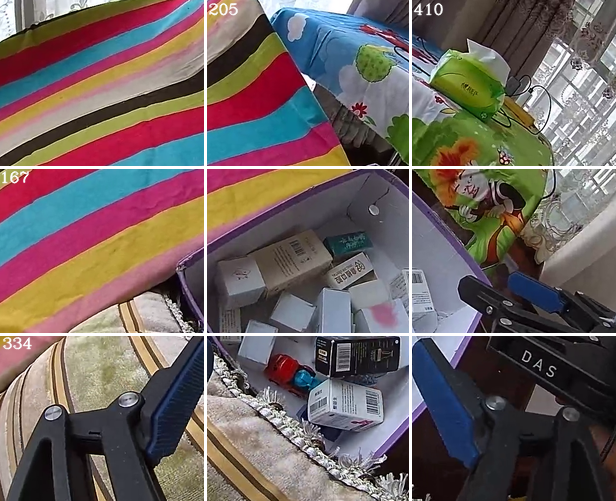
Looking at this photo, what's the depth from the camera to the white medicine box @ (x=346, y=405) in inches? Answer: 10.2
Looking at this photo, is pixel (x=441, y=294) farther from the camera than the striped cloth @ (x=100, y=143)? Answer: Yes.
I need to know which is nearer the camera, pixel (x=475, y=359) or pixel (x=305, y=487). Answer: pixel (x=305, y=487)
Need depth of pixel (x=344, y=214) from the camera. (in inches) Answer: 18.6
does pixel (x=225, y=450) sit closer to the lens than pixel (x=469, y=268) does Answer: Yes.
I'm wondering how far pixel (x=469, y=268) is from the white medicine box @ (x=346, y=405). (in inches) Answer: 9.6
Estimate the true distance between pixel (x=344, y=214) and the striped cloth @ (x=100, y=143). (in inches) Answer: 15.1
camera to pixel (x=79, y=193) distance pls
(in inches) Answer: 10.1
